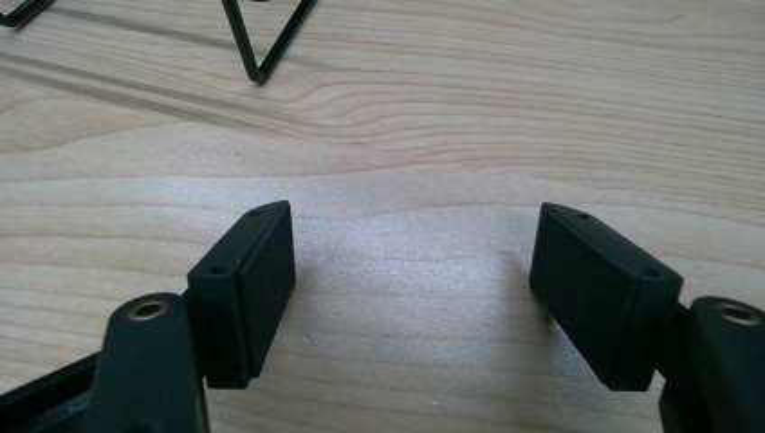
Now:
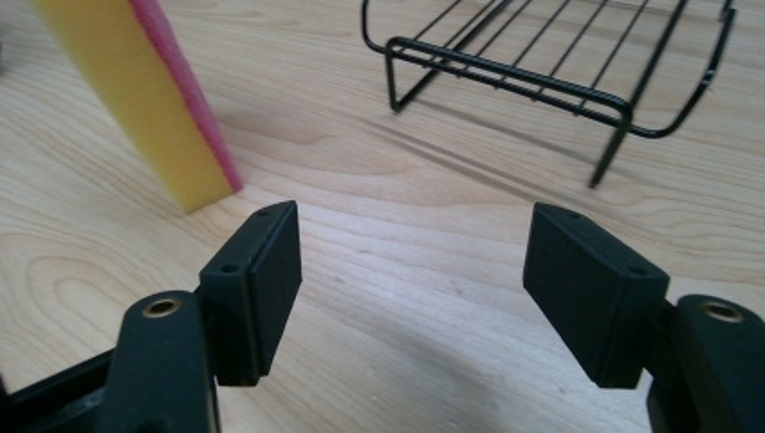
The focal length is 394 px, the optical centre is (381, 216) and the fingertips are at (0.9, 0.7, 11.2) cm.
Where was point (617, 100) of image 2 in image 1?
out of view
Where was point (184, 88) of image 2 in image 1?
out of view
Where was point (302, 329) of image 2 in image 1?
out of view
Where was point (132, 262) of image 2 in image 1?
out of view
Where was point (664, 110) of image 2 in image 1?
out of view
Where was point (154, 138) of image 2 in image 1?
out of view
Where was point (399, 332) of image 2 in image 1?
out of view
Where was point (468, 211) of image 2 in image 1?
[92, 147]
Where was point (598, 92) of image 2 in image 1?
out of view
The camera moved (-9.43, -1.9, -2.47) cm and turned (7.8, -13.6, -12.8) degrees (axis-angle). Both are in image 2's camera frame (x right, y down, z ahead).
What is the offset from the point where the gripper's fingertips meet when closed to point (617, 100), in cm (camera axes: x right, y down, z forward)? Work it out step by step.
Same point in image 1: out of view, so can't triangulate
Depth by eye ≈ 14.0 cm
Right of the camera = (x - centre x) * depth / focal length = (617 - 381) * 14.0 / 394 = 8.4 cm
Down from the camera = (y - centre y) * depth / focal length = (100 - 216) * 14.0 / 394 = -4.1 cm
From the fingertips = (right, down, depth) - fingertips = (8.4, -4.1, 14.0) - (0.9, 0.7, 11.2) = (7.5, -4.8, 2.8) cm
Between the fingers? no
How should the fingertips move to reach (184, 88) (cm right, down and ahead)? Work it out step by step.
Same point in image 1: out of view, so can't triangulate
Depth by eye ≈ 14.5 cm
Right of the camera = (x - centre x) * depth / focal length = (184 - 381) * 14.5 / 394 = -7.2 cm
Down from the camera = (y - centre y) * depth / focal length = (88 - 216) * 14.5 / 394 = -4.7 cm
From the fingertips = (right, down, depth) - fingertips = (-7.2, -4.7, 14.5) - (0.9, 0.7, 11.2) = (-8.1, -5.4, 3.3) cm
Between the fingers? no
